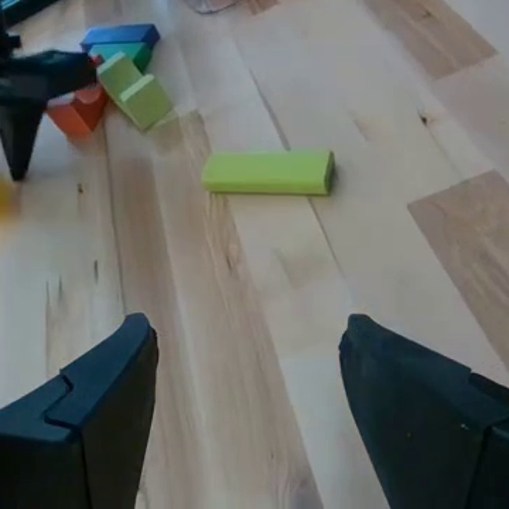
If a person carried the small blue block near <142, 33> to the yellow-green bar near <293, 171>, would they be moving it farther from the camera or closer to the camera?
Answer:
closer
which way does the yellow-green bar need to move to get to the small blue block near <142, 33>? left or right?
Answer:
left
When the small blue block near <142, 33> is moved to the yellow-green bar, is the motion up or down in the image?
Answer:
down
